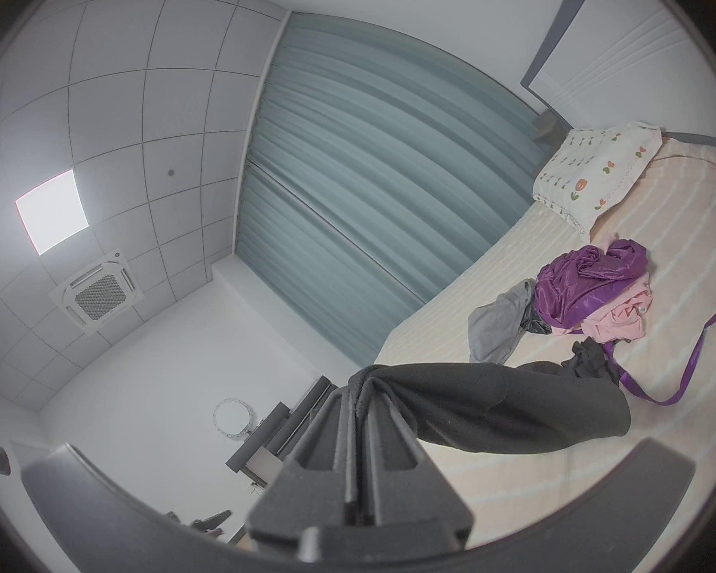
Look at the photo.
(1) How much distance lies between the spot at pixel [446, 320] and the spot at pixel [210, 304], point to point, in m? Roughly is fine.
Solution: Roughly 3.32 m
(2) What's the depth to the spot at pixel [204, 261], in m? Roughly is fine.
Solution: Roughly 2.66 m
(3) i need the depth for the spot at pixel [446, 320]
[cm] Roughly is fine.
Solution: Roughly 103 cm
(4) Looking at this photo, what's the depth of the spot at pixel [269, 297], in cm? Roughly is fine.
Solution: Roughly 304 cm
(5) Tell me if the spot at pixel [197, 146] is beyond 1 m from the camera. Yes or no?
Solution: Yes
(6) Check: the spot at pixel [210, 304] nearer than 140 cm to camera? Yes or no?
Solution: No
